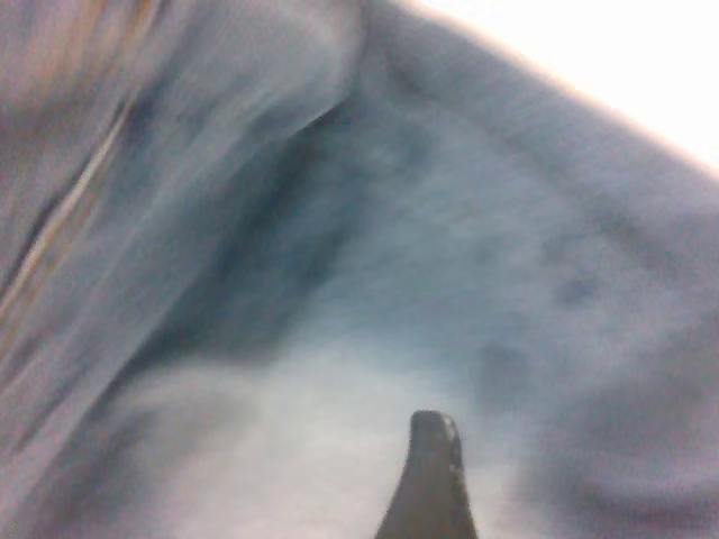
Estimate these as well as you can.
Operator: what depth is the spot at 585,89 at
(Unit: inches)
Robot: 9.5 in
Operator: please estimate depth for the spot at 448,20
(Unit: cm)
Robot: 25.2 cm
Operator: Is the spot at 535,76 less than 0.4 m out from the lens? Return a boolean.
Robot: true
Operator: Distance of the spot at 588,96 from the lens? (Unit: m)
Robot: 0.240 m
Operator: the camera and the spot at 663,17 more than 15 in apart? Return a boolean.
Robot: false
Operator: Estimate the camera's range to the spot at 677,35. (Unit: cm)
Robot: 23.4 cm
